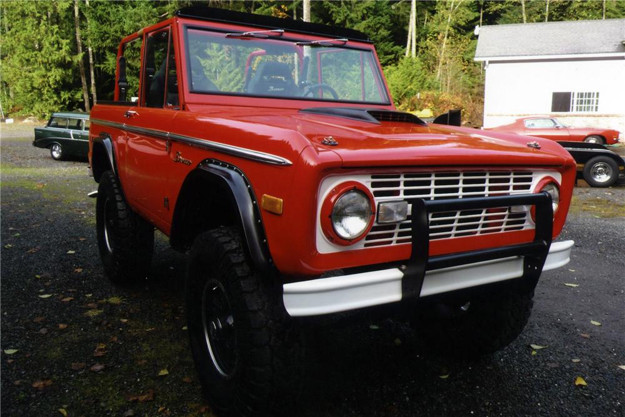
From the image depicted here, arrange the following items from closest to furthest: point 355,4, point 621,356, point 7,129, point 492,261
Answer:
point 492,261, point 621,356, point 7,129, point 355,4

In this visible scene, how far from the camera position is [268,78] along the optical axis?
354 cm

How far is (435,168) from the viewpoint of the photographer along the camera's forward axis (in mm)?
2215

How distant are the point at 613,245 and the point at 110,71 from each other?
33907 mm

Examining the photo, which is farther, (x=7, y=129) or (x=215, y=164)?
(x=7, y=129)

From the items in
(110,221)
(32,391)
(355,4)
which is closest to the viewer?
(32,391)

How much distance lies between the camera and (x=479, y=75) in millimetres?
33375

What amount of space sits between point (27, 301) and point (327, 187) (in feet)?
11.1

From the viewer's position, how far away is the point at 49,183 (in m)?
11.2

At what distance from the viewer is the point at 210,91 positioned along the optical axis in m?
3.35

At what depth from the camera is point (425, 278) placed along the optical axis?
7.26ft

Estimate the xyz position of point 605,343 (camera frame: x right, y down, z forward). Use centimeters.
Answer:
(211, 97, 362)

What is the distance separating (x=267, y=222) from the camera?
2.15 m

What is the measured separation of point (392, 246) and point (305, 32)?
7.42ft

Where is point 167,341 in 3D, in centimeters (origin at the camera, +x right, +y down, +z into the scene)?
(-101, 92, 350)

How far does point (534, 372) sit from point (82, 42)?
121 feet

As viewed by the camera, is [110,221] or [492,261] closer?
[492,261]

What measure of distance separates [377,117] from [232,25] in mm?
1368

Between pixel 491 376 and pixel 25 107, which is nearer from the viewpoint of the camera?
pixel 491 376

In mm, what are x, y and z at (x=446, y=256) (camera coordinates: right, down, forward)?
(589, 209, 2215)

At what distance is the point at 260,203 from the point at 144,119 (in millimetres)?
1902

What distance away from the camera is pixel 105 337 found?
3.56m

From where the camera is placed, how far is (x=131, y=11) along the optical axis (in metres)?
31.7
